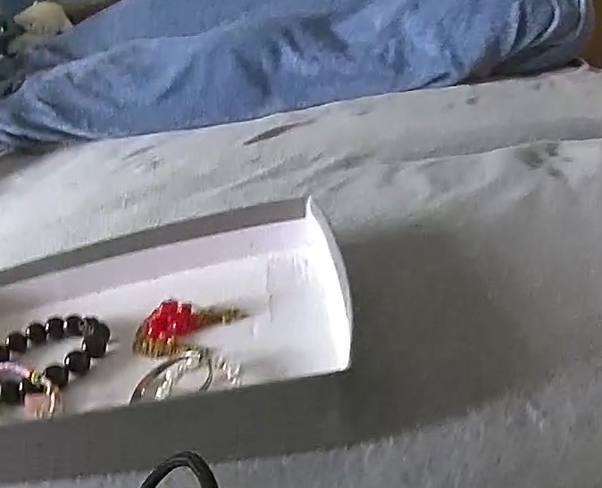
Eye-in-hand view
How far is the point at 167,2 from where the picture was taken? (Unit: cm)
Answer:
121.2 centimetres
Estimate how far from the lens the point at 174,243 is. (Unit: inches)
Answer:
14.5 inches
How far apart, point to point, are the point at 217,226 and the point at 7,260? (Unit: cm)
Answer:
27.7 centimetres
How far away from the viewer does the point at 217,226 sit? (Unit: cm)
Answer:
36.6 centimetres
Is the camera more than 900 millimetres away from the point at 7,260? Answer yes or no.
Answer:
No
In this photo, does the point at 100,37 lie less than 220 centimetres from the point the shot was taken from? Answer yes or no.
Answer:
Yes
